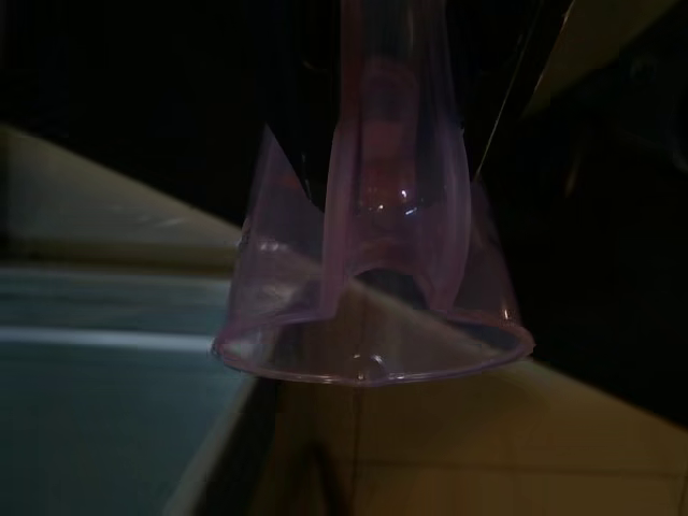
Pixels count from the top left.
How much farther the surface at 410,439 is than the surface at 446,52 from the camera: 734 millimetres.
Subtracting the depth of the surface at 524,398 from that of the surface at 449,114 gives -725 millimetres.
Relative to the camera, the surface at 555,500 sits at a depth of 826 millimetres.
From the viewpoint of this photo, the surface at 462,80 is 72 millimetres away.
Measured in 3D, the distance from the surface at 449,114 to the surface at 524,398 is 839 millimetres.
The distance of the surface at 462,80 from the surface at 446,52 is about 6 millimetres.
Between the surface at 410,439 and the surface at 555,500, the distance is 315 millimetres.
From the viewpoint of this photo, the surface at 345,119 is 76 millimetres away.
